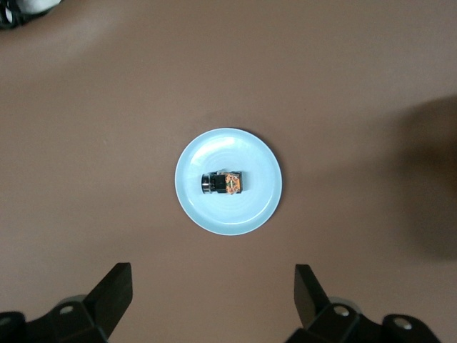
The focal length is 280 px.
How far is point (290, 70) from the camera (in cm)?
44.4
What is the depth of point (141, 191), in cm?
52.5
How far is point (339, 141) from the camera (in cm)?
44.7
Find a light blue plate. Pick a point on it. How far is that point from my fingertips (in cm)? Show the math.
Where the fingertips would meet: at (213, 279), depth ≈ 16.4 cm
Light blue plate: at (221, 149), depth ≈ 47.7 cm
Forward = object depth − fingertip depth = 47.7 − 16.4 = 31.3 cm
Right of the fingertips ≈ -0.5 cm
Down from the fingertips ≈ -10.5 cm
Straight-line distance = √(forward² + right² + down²) = √(31.3² + (-0.5)² + (-10.5)²) = 33.0 cm
